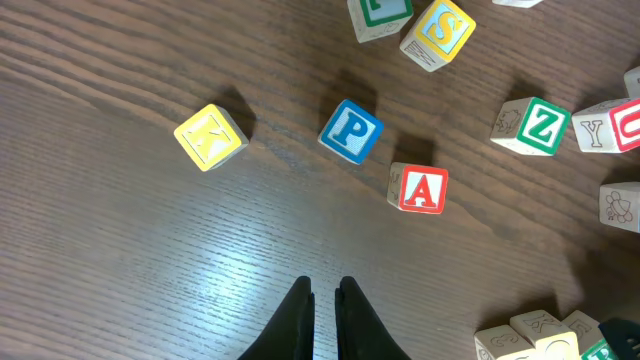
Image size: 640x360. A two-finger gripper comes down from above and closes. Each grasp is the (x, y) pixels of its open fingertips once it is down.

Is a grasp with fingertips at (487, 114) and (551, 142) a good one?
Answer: Yes

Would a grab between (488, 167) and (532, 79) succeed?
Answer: Yes

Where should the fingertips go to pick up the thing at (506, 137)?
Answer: [[471, 152], [565, 101]]

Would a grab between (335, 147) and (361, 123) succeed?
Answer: No

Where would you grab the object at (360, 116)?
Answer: [[313, 111], [378, 155]]

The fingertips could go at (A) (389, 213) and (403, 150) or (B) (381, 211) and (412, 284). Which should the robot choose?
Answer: A

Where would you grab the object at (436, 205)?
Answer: [[405, 224], [419, 145]]

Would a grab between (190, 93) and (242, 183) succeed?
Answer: Yes

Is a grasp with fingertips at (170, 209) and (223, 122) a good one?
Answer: No

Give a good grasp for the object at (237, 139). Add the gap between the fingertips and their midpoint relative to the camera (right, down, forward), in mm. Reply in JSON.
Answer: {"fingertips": [[186, 162], [250, 114]], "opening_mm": 53, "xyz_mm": [-69, -28, 215]}

